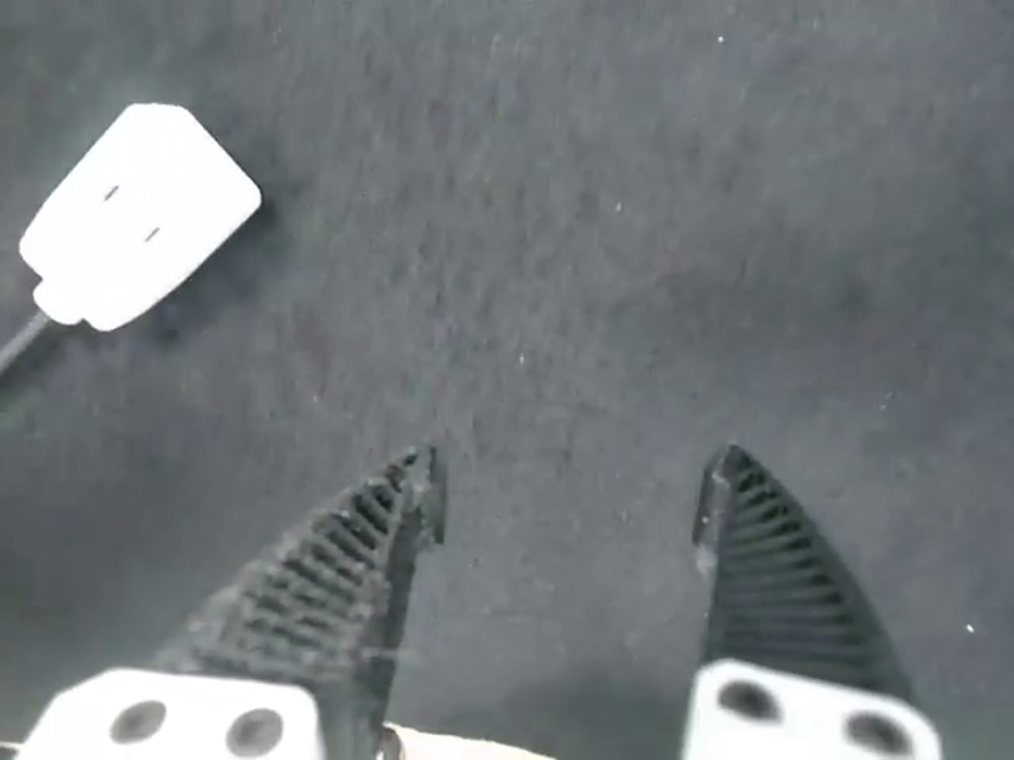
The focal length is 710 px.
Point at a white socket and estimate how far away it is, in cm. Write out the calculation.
Pixel: (140, 216)
Opposite edges: (40, 310), (213, 137)
Apparent size = sqrt((213 - 40)^2 + (310 - 137)^2) = 245 px
True size: about 5.7 cm
Distance = focal length * true size / apparent size = 710 * 5.7 / 245 = 16.5 cm
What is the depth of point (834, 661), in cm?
8.2
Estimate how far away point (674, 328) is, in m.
0.182
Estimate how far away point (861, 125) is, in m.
0.168
